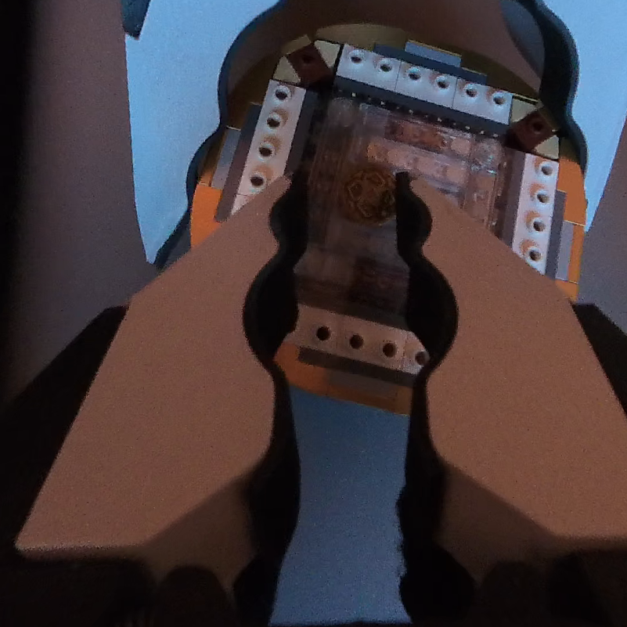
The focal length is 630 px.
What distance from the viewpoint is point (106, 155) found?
0.194 metres

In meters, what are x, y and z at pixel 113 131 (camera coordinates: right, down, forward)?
(-0.062, -0.059, 0.195)

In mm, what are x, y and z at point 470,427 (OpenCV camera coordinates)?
(19, 13, 77)

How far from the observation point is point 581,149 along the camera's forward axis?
16.0cm

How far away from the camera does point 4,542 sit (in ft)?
0.230

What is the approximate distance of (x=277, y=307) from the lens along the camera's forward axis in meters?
0.105

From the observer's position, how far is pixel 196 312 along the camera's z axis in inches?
3.78

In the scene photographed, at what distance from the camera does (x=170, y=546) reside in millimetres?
69

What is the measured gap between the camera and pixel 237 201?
151 millimetres

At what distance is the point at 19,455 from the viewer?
78 millimetres

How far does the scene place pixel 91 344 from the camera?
0.302ft

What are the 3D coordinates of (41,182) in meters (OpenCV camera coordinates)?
(-0.080, -0.041, 0.190)
